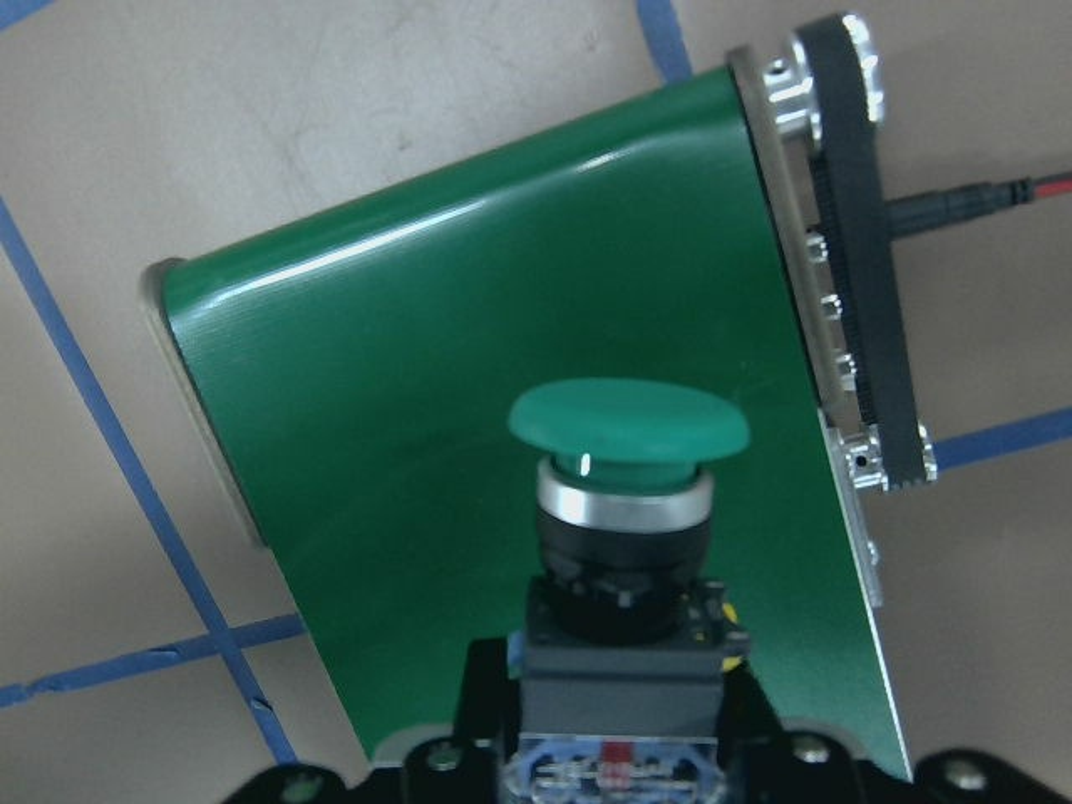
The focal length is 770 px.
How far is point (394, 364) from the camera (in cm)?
19.3
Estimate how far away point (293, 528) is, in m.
0.211
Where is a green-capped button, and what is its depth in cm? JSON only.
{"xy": [627, 436], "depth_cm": 13.5}
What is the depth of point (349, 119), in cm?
24.9
